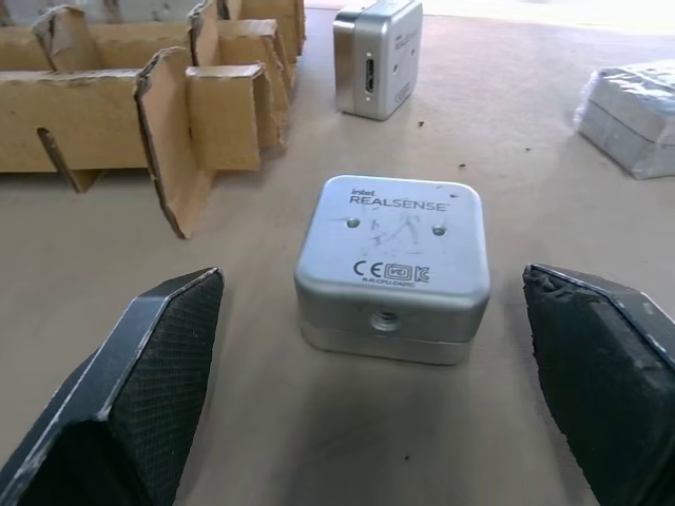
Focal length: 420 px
How far would I have to move to get from the spot at pixel column 203, row 142 to the spot at pixel column 325, row 250 in a straight line (m)?
=> 0.069 m
At what distance from the camera does the spot at pixel column 650, row 183 appear (m)?
=> 0.149 m
If I'm looking through this camera, how far away is the spot at pixel column 172, row 96 (m)?
=> 0.120 m
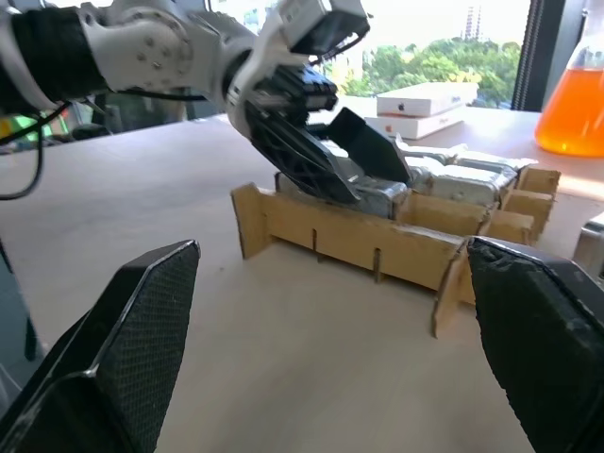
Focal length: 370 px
How far would I have to move to get from the spot at pixel column 450, row 188 to the spot at pixel column 519, row 264 in a straight line (m)?
=> 0.177 m
At what distance from the camera does the spot at pixel column 80, row 28 appear (m)?
=> 0.232 m
If I'm looking through this camera, how far away is the spot at pixel column 450, row 188 (m)?
=> 0.241 m
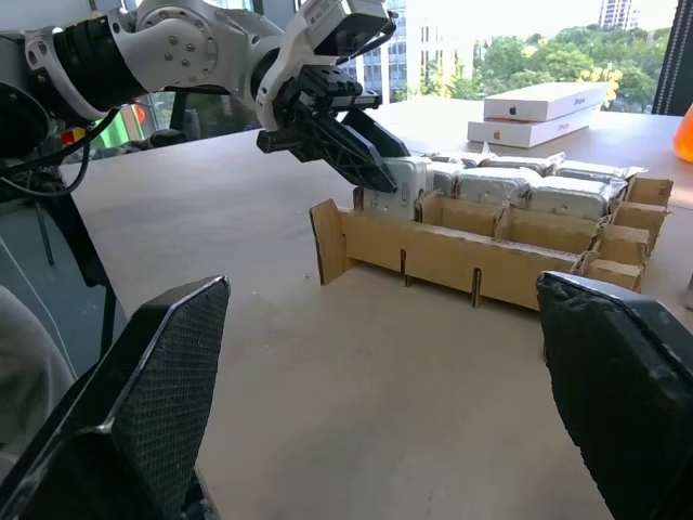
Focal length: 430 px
How far would I have to move to get from the spot at pixel column 605, row 248 to the spot at pixel column 448, row 468 in a straight line (m)?
=> 0.155 m
At what distance from the camera does the spot at pixel column 344, row 118 appear (m)?
=> 0.297 m
If I'm looking through this camera, how far away is the spot at pixel column 461, row 212 (m)?
=> 0.275 m
